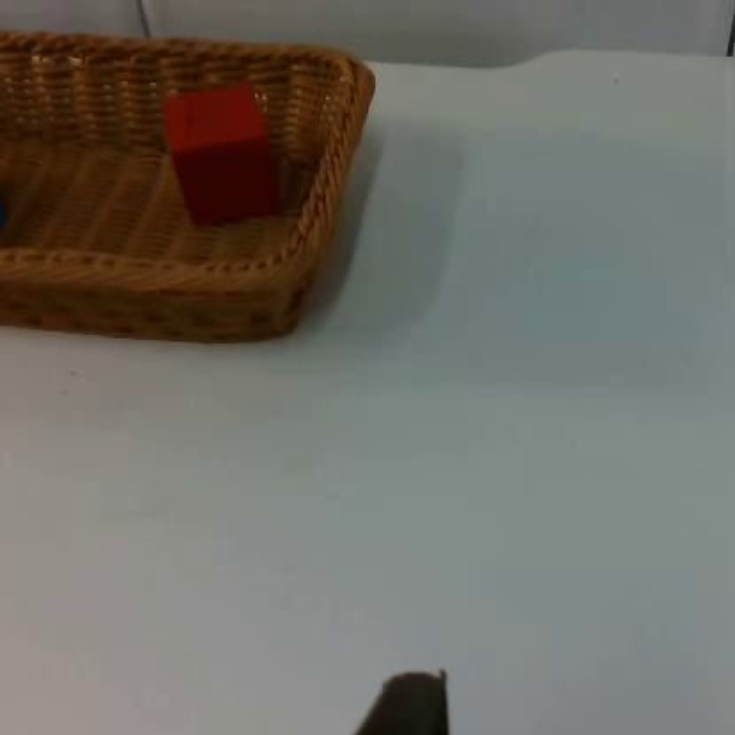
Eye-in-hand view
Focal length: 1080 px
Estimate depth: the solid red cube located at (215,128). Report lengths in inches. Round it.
About 22 in
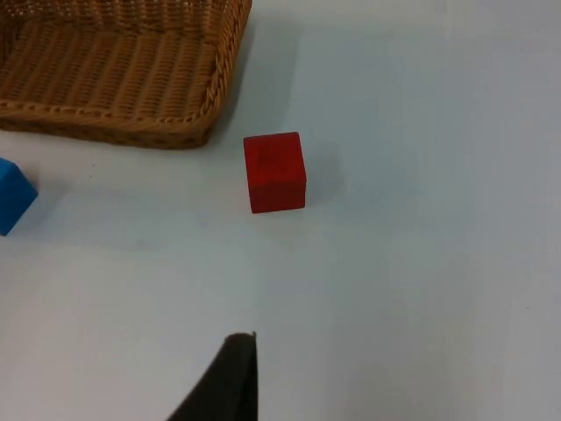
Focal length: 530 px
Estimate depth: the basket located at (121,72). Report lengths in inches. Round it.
About 22 in
